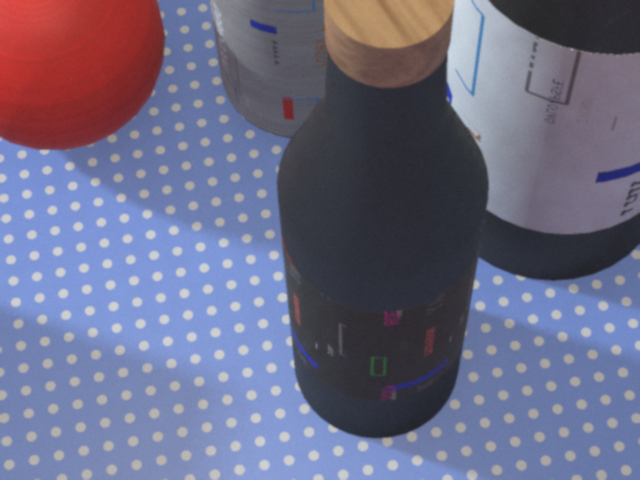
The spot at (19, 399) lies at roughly 55.4 cm from the camera.
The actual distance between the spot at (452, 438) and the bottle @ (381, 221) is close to 16.1 cm.
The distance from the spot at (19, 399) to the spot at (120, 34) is 13.6 cm.
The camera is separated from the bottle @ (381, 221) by 40.5 cm.
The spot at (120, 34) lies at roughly 54.6 cm from the camera.
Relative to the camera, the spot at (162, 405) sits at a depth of 55.2 cm.
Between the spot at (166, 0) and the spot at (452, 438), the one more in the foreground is the spot at (452, 438).
